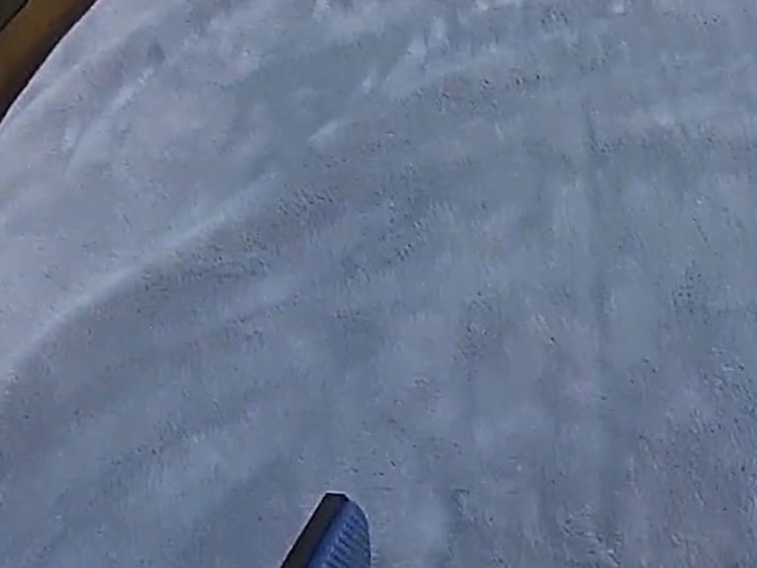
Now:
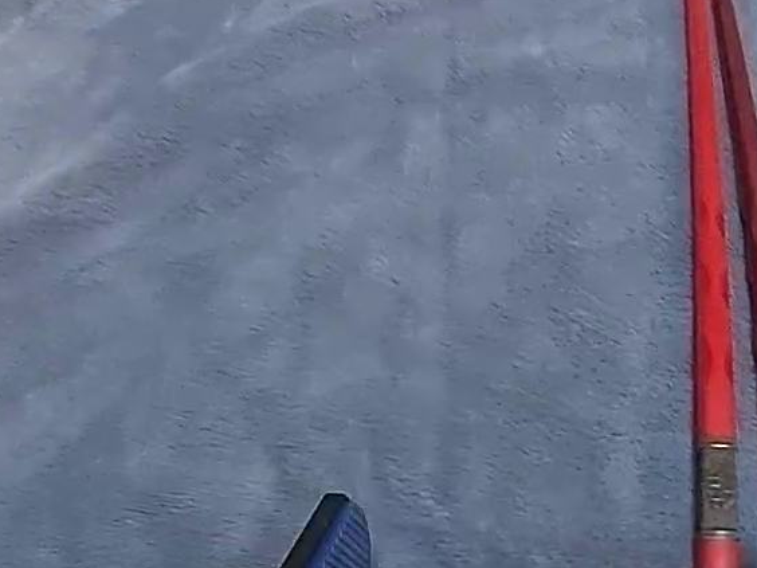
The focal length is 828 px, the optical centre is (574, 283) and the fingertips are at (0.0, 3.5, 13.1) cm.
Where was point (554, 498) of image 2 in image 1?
[705, 536]
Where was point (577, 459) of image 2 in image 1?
[725, 501]
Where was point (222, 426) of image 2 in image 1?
[395, 471]
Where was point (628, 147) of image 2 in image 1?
out of view
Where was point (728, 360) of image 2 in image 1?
out of view
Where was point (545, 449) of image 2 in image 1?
[696, 492]
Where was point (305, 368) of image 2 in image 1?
[473, 418]
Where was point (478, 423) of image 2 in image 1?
[635, 469]
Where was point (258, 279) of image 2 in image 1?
[422, 335]
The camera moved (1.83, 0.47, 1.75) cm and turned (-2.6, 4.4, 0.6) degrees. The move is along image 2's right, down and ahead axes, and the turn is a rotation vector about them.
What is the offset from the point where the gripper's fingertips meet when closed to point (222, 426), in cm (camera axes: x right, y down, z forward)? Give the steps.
Same point in image 1: (395, 471)
Lens distortion: too large to triangulate
Depth by eye ≈ 14.9 cm
Right of the camera ≈ -6.9 cm
Down from the camera ≈ 2.8 cm
From the fingertips = (right, down, depth) − fingertips = (-6.9, 2.8, 14.9) − (0.0, 3.5, 13.1) = (-6.9, -0.7, 1.8) cm
If I closed now, would that point be between the fingertips? no
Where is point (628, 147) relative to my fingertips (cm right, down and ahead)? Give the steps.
Same point in image 1: out of view, so can't triangulate
Depth by eye ≈ 19.9 cm
Right of the camera = (x − centre x) × depth / focal length = (628 − 574) × 19.9 / 828 = 1.3 cm
Down from the camera = (y − centre y) × depth / focal length = (147 − 283) × 19.9 / 828 = -3.3 cm
From the fingertips = (right, down, depth) − fingertips = (1.3, -3.3, 19.9) − (0.0, 3.5, 13.1) = (1.3, -6.8, 6.8) cm
If I closed now, would that point be between the fingertips? no
